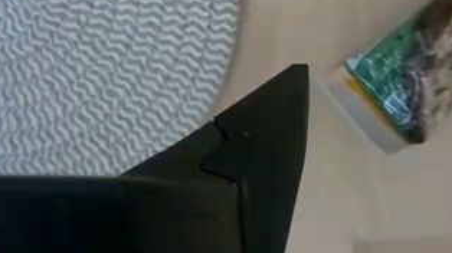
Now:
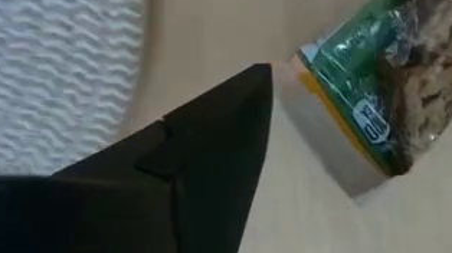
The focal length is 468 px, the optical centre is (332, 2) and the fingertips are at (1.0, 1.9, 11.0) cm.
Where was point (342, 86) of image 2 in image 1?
[376, 85]
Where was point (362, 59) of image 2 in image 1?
[392, 65]
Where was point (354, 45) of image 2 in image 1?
[387, 55]
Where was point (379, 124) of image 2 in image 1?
[403, 111]
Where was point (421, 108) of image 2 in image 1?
[434, 97]
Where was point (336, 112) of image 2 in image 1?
[371, 104]
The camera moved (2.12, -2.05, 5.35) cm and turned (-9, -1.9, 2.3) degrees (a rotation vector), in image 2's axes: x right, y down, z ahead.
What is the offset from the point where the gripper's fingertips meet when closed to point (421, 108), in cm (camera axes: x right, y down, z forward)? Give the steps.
In image 1: (434, 97)
Lens distortion: small
With the camera's turn undone = (434, 97) rotated by (9, 1.9, -2.3) degrees = (451, 18)
Shift in y = 18 - 108 = -90 px
Pixels from centre = 18 - 2 = 16 px
Depth = (focal length · move down - pixels from centre · move ahead) / shift = (468 · (-2.05) - 16 · 5.35) / (-90) = (-959.4 - 85.6) / (-90) = -1045 / (-90) = 11.6 cm
Right of the camera = (x - centre x) · depth / focal length = (421 - 332) · 11.6 / 468 = 2.2 cm
Down from the camera = (y - centre y) · depth / focal length = (108 - 2) · 11.6 / 468 = 2.6 cm
From the fingertips = (right, down, depth) - fingertips = (2.2, 2.6, 11.6) - (1.0, 1.9, 11.0) = (1.2, 0.7, 0.6) cm
Between the fingers? yes
